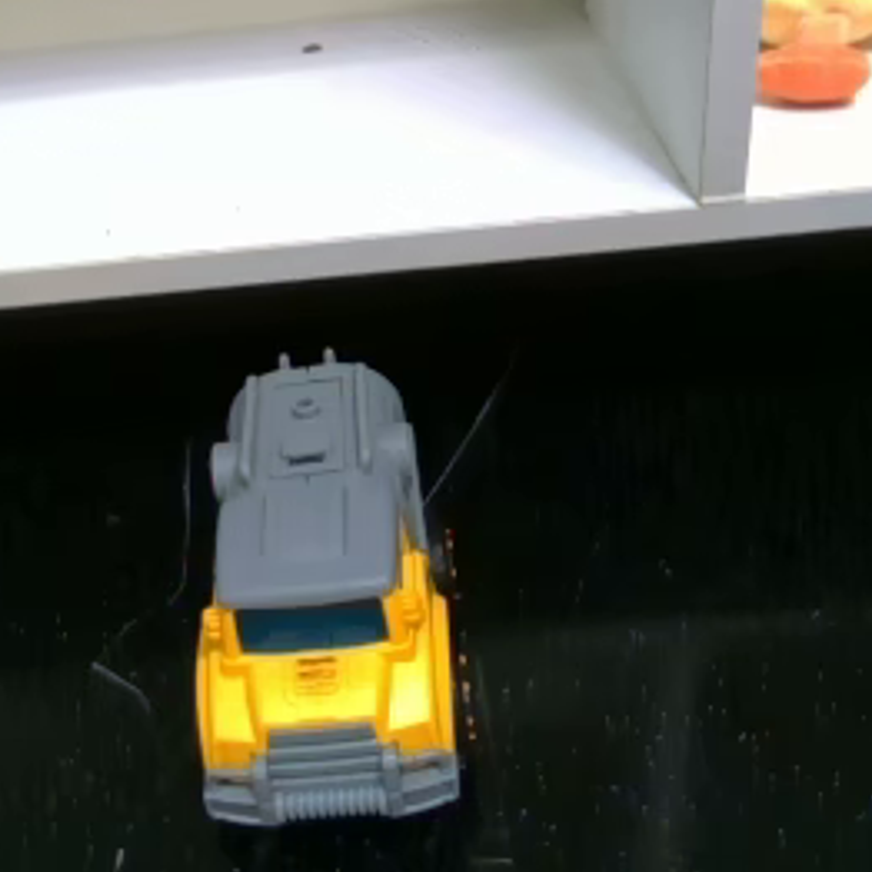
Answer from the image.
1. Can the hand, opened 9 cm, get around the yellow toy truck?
yes
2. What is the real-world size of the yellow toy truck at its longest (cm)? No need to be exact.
11 cm
